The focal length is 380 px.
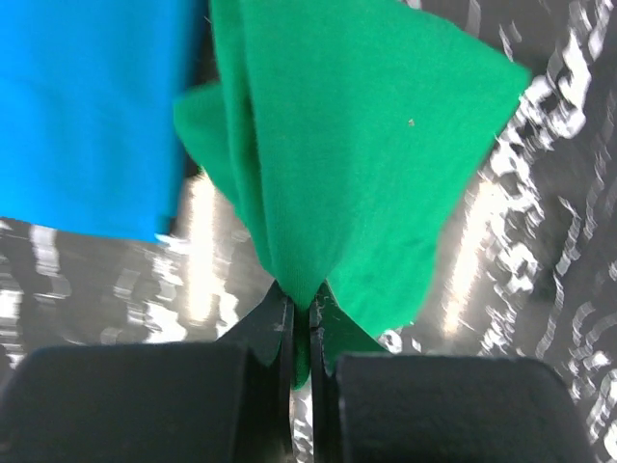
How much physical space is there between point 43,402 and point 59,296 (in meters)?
0.328

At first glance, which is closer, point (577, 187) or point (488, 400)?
point (488, 400)

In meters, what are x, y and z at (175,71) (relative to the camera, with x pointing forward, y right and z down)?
(0.227, -0.082, -0.099)

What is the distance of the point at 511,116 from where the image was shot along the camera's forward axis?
0.274 meters

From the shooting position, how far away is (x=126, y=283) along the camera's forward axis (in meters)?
0.302

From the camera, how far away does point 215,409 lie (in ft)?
0.138

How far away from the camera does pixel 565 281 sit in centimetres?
32.6

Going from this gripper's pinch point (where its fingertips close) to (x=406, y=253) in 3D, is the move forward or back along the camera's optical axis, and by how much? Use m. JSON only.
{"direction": "forward", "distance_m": 0.135}

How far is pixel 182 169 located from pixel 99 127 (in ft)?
0.182

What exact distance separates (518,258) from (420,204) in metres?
0.115

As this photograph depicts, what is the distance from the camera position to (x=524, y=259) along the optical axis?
1.037 feet

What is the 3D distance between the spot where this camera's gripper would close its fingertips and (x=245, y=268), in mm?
162

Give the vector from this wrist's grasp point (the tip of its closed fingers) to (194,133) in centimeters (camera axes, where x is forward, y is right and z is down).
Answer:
(7.9, -6.9, -8.1)

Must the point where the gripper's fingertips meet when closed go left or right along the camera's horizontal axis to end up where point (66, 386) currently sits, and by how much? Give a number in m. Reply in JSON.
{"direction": "left", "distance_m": 0.019}

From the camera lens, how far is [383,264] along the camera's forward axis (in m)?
0.277

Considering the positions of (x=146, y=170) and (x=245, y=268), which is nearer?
(x=146, y=170)

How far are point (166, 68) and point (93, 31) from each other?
4.3 cm

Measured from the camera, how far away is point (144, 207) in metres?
0.259

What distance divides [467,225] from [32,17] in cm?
32.0

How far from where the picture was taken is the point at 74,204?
0.253 meters

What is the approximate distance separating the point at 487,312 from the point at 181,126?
291 mm

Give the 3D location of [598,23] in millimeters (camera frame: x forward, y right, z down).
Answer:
(257, 199, -146)

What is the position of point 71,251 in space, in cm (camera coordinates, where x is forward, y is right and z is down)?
(29.0, -18.5, 1.3)

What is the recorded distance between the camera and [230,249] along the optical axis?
29.7cm

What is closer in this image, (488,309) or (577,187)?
(577,187)

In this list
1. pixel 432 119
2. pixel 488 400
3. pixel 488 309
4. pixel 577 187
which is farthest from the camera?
pixel 488 309

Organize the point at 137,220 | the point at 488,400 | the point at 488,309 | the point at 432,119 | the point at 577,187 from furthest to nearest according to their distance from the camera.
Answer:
the point at 488,309
the point at 577,187
the point at 137,220
the point at 432,119
the point at 488,400
